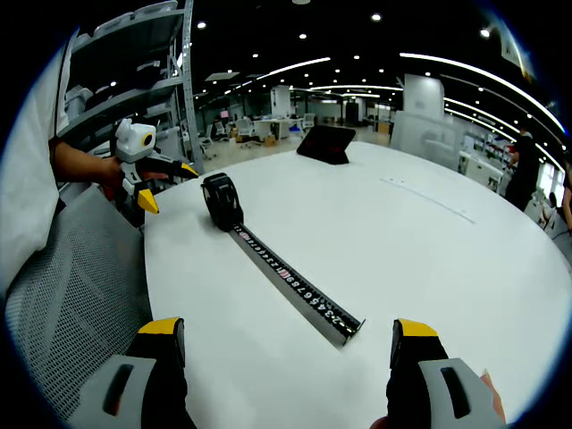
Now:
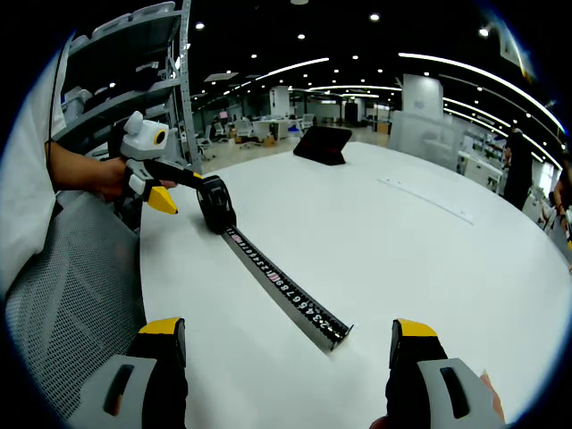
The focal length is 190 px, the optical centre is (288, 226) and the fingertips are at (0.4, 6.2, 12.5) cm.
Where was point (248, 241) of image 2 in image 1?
[257, 239]
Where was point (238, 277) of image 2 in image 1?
[245, 274]
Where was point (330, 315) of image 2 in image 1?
[342, 310]
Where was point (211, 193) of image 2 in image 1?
[219, 190]
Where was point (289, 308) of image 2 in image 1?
[300, 304]
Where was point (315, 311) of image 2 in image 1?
[327, 307]
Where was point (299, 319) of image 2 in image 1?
[311, 315]
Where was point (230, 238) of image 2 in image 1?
[237, 235]
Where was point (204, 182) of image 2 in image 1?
[210, 180]
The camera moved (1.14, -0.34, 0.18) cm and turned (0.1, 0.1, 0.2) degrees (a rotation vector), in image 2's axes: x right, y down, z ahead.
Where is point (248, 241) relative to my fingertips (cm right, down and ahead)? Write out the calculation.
In image 1: (257, 239)
Lens distortion: small
Corrected for the turn = (257, 239) rotated by (-0.1, -0.1, -0.2) degrees = (257, 239)
Parallax in x = 257 - 248 = 9 px, too small to triangulate
Estimated depth ≈ 27.0 cm
Right of the camera = (x - centre x) × depth / focal length = (248 - 288) × 27.0 / 190 = -5.7 cm
Down from the camera = (y - centre y) × depth / focal length = (241 - 226) × 27.0 / 190 = 2.1 cm
From the fingertips = (right, down, depth) - fingertips = (-5.7, 2.1, 27.0) - (0.4, 6.2, 12.5) = (-6.1, -4.1, 14.5) cm
Between the fingers? no
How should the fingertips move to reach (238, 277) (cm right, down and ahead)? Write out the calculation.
In image 1: (245, 274)
Lens distortion: small
Corrected for the turn = (245, 274) rotated by (-0.1, -0.1, -0.2) degrees = (245, 275)
Parallax in x = 245 - 238 = 7 px, too small to triangulate
Estimated depth ≈ 22.4 cm
Right of the camera ≈ -6.3 cm
Down from the camera ≈ 6.3 cm
From the fingertips = (right, down, depth) - fingertips = (-6.3, 6.3, 22.4) - (0.4, 6.2, 12.5) = (-6.7, 0.1, 9.9) cm
Between the fingers? no
